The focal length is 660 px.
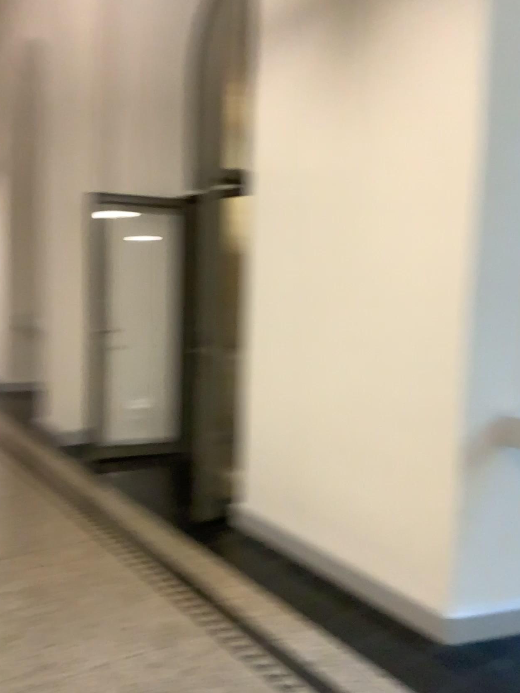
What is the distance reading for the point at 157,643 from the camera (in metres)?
2.66

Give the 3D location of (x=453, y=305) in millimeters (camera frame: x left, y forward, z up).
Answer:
(-780, 2668, 166)

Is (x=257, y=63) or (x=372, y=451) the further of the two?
(x=257, y=63)

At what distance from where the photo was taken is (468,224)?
2.59 meters

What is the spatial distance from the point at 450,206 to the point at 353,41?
3.28ft

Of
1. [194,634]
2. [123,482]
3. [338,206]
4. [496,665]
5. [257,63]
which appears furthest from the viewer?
[123,482]

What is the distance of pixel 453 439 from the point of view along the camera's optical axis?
270 centimetres

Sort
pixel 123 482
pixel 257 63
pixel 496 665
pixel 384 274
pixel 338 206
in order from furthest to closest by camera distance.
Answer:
pixel 123 482
pixel 257 63
pixel 338 206
pixel 384 274
pixel 496 665

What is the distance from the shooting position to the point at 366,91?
3.02 m

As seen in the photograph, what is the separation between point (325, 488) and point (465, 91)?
193 centimetres

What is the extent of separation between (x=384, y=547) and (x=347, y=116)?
6.60 feet

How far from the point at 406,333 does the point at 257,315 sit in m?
1.15

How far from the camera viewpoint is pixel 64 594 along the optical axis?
3.06 meters

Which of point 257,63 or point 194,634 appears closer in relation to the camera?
point 194,634

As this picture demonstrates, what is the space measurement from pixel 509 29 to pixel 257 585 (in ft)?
8.65

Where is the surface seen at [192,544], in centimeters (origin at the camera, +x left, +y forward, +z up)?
(38, 373, -111)

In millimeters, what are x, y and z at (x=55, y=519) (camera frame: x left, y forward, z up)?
(1219, 3986, -1033)

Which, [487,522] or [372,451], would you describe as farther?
[372,451]

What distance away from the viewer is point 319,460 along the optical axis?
3.37 metres

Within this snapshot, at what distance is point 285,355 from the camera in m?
3.60

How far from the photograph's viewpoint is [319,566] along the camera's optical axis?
3.33m

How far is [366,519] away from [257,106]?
2.30 meters

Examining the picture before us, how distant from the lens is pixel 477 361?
2634 millimetres
